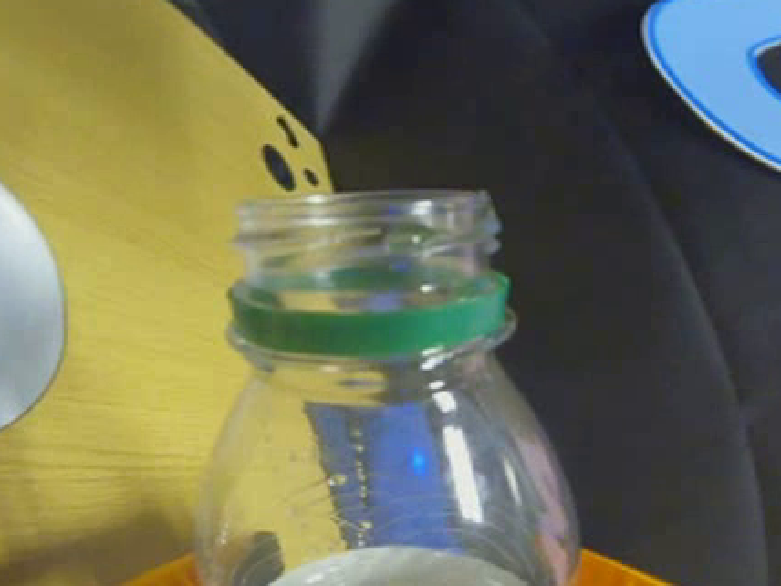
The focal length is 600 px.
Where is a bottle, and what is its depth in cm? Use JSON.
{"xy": [384, 523], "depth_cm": 8.4}
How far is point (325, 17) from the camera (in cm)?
50.8
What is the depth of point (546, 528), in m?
0.092
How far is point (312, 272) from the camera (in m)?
0.078
